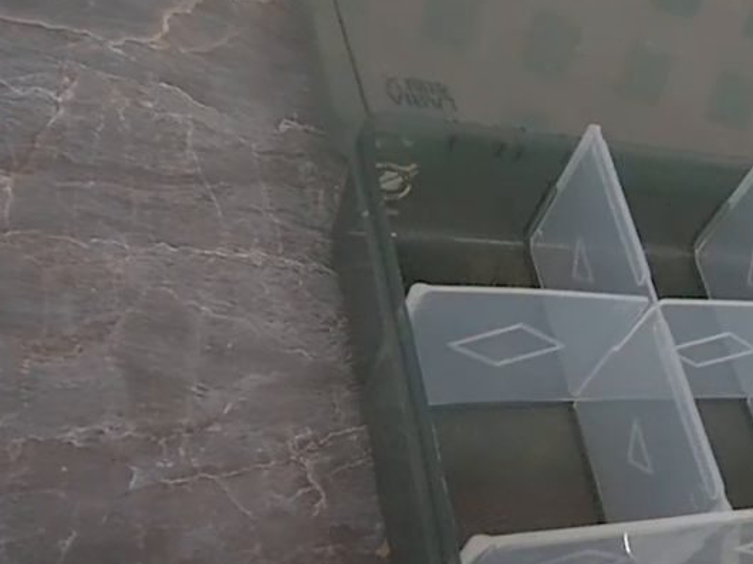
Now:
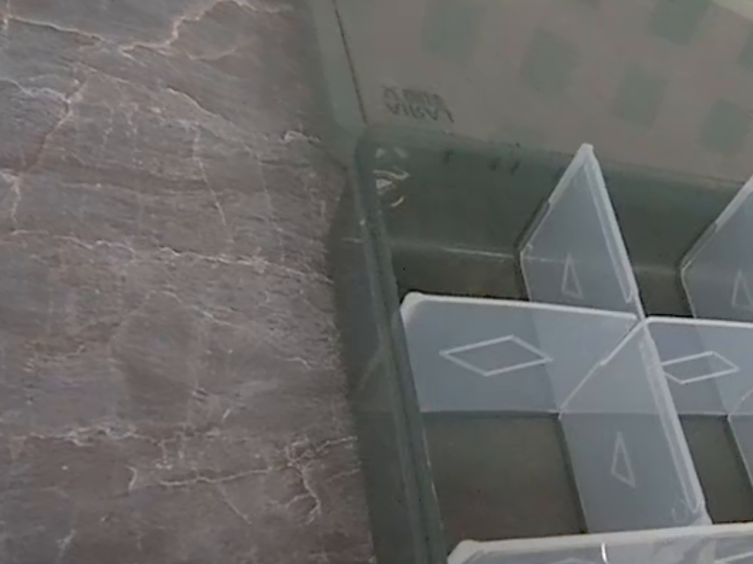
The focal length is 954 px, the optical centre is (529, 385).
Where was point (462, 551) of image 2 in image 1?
[475, 546]
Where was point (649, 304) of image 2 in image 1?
[663, 287]
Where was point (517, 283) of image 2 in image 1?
[527, 270]
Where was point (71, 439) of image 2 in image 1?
[70, 440]
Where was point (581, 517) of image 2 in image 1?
[598, 507]
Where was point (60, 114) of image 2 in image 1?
[51, 112]
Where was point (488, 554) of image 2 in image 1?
[502, 548]
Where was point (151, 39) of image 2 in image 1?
[141, 33]
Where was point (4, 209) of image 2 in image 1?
out of view
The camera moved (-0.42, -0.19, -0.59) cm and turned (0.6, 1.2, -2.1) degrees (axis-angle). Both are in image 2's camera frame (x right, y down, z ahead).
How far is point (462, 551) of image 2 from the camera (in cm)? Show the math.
Same point in image 1: (475, 546)
Lens distortion: small, but non-square pixels can throw off triangulation
Estimated depth ≈ 21.6 cm
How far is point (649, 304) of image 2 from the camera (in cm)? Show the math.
Same point in image 1: (663, 287)
Lens distortion: small
With the camera's turn undone = (663, 287) rotated by (-0.6, -1.2, 2.1) degrees = (646, 302)
Parallax in x = 646 − 649 = -3 px, too small to triangulate
Estimated depth ≈ 37.0 cm
